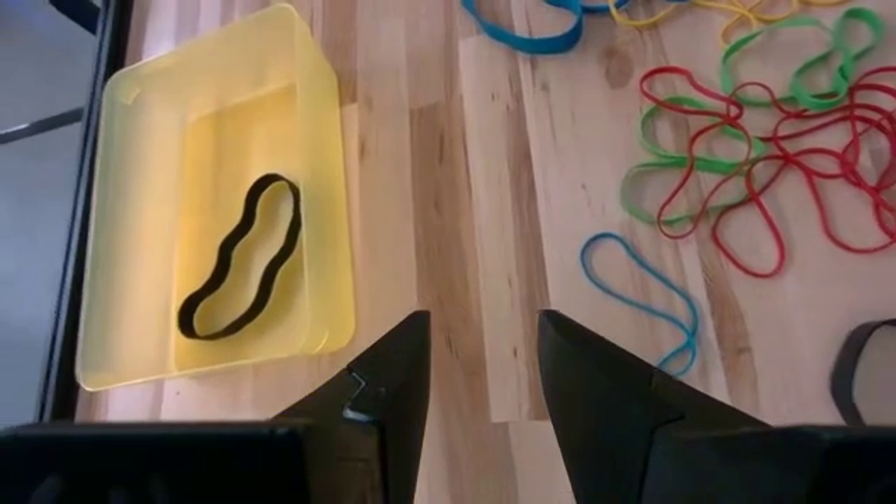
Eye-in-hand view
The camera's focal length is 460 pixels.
Range to the shallow translucent yellow plastic bin at pixel column 221, row 109?
Answer: 16.2 in
To pick up the shallow translucent yellow plastic bin at pixel column 221, row 109, how wide is it across?
Answer: 7.8 in
